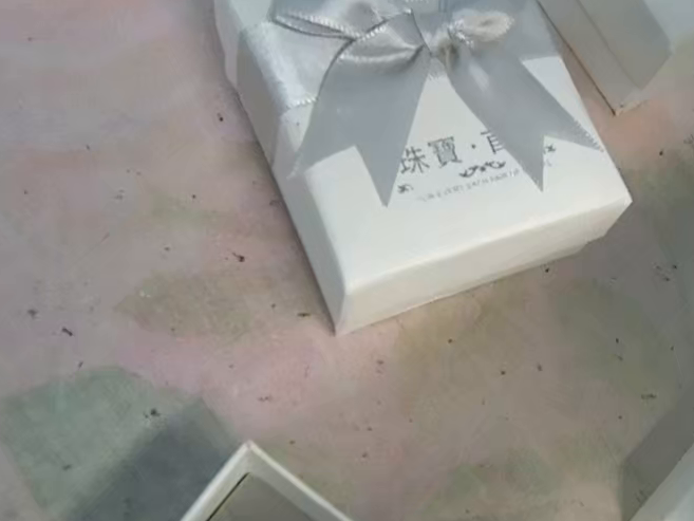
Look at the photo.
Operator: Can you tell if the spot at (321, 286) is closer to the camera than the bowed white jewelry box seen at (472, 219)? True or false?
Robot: False.
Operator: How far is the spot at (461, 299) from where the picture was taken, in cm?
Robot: Somewhere near 18 cm.
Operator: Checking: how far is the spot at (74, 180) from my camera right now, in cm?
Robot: Roughly 19 cm from the viewpoint.
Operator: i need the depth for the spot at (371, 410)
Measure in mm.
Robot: Close to 170 mm.
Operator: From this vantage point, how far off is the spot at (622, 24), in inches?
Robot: I'd say 8 in.
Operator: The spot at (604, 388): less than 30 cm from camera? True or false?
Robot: True.
